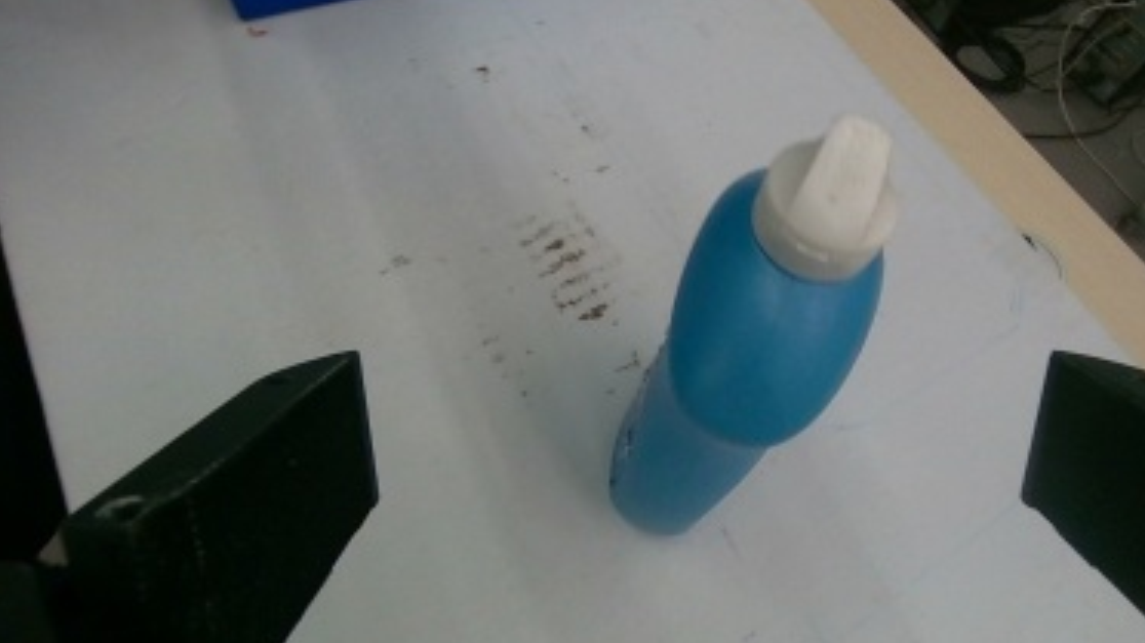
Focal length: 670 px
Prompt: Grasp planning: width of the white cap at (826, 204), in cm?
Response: 3.7 cm.

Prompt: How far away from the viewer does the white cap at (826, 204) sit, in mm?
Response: 148 mm.

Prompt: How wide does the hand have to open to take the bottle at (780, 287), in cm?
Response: 4.8 cm.

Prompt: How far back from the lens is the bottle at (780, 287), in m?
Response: 0.160 m.

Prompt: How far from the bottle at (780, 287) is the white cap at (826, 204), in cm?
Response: 2.3 cm.

